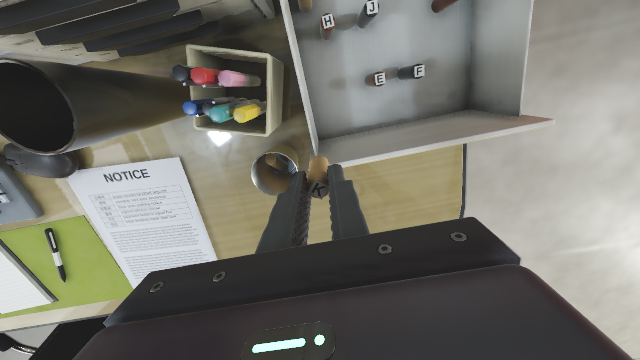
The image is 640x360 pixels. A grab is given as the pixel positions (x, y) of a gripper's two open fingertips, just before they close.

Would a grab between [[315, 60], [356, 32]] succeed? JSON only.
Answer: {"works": false, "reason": "slips"}

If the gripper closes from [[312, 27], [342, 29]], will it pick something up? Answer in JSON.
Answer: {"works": true}

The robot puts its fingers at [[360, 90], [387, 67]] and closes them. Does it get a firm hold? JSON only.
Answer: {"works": true}

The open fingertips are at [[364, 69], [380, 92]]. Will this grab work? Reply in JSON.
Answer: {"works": true}

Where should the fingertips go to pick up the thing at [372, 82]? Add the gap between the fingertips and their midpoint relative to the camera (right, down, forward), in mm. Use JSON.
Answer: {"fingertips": [[373, 94], [374, 63]], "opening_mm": 39, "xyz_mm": [74, -138, 316]}

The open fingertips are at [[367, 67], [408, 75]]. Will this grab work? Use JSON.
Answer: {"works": false, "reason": "finger_hits_object"}

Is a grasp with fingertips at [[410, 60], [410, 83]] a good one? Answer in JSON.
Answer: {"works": true}

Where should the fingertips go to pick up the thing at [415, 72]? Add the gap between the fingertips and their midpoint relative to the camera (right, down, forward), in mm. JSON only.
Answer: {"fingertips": [[409, 87], [410, 56]], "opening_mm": 38, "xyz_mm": [122, -146, 312]}

